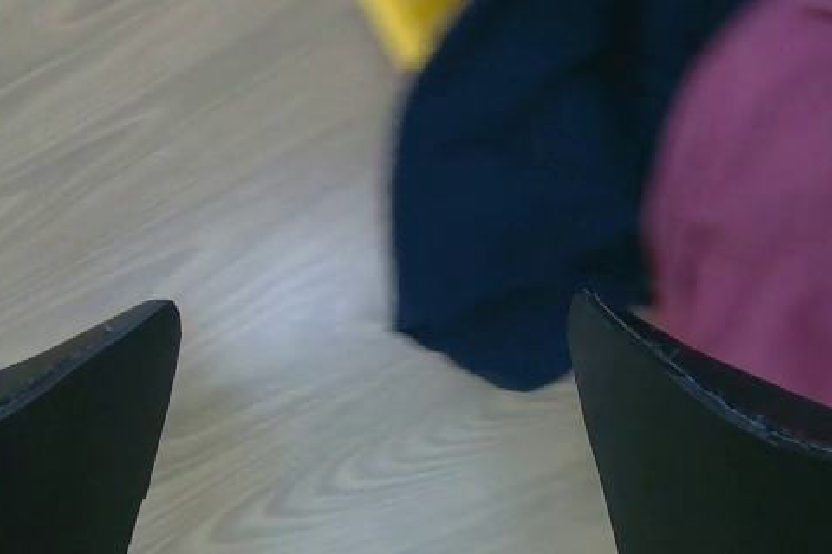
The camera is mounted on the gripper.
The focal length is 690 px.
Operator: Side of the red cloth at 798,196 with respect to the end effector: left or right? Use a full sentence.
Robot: With respect to the fingers, the red cloth at 798,196 is located on the right.
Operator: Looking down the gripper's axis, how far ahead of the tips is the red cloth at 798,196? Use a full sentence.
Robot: For the fingertips to be even with the red cloth at 798,196, the arm must advance 6.5 cm.
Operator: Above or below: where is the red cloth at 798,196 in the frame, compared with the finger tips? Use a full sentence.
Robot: In the frame, the red cloth at 798,196 is above the finger tips.
